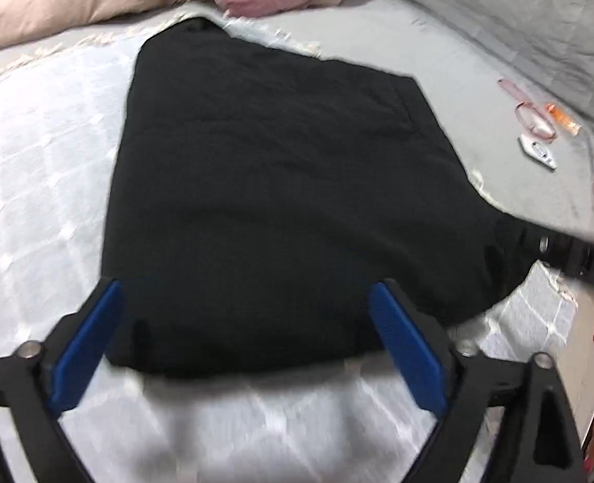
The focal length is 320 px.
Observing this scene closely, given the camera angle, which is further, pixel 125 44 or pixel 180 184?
pixel 125 44

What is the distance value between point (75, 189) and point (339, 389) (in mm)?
291

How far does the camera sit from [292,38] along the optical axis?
536 mm

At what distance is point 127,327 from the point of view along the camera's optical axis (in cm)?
15.7

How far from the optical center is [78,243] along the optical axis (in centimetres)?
22.4

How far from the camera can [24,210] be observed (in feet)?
0.723

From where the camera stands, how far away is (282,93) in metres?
0.270

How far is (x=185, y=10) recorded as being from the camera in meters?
0.529

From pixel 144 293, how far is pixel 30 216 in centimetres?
17.8

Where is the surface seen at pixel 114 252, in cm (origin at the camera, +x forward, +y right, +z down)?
(17.7, -11.4, 0.9)

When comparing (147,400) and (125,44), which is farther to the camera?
(125,44)

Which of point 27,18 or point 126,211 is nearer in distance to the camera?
point 126,211

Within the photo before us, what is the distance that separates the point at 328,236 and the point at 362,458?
0.554 ft

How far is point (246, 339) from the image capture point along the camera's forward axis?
0.167 meters

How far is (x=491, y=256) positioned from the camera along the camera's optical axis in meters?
0.210

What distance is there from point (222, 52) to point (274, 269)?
26.0 cm

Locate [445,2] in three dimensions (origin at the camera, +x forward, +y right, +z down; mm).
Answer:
(744, 536, -750)

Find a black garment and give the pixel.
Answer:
(275,201)
